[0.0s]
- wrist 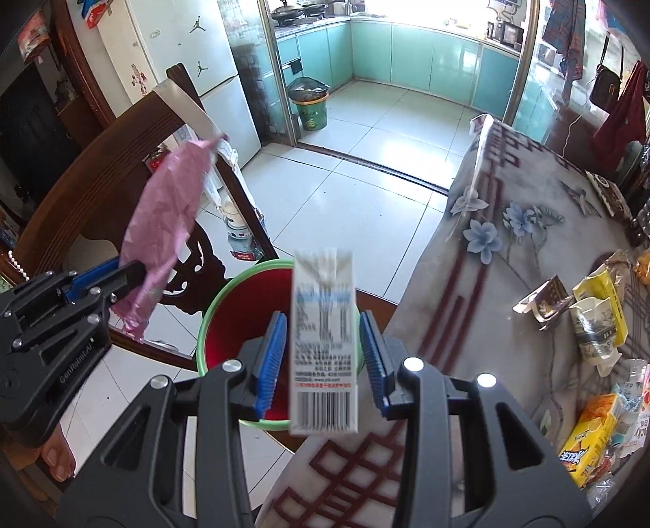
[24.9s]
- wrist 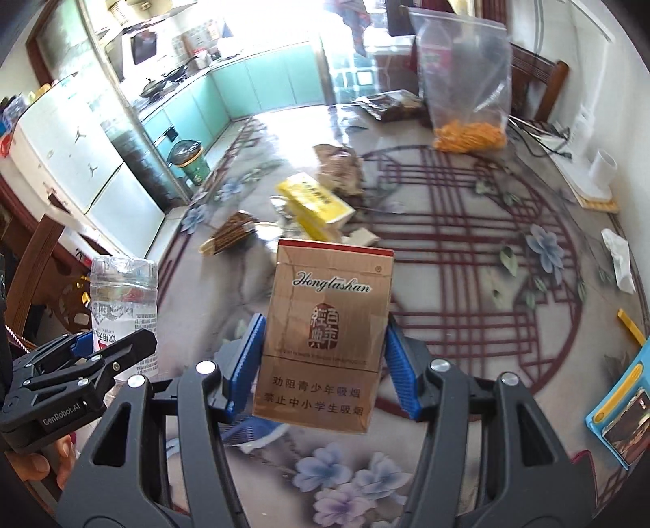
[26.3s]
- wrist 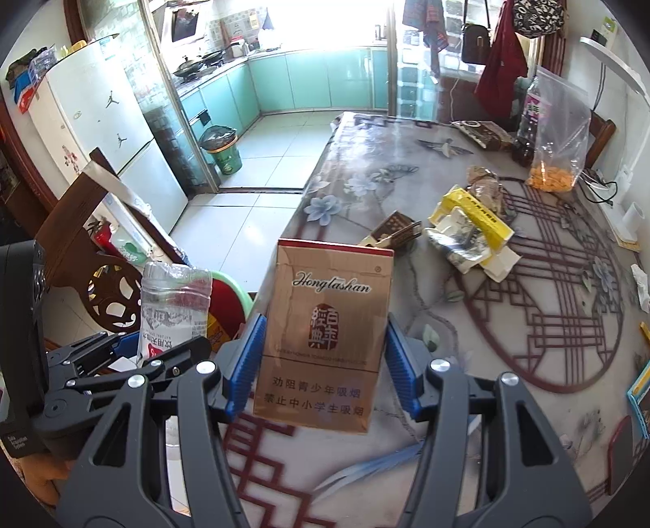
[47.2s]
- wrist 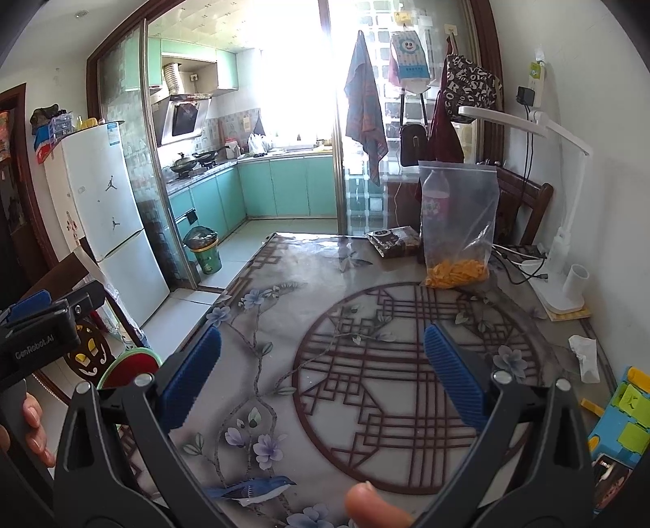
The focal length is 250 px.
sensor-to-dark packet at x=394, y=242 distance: 2.1 feet
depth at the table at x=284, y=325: 1.5 feet
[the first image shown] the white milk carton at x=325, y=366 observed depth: 0.3 feet
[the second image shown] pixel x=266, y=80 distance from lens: 6.8 feet
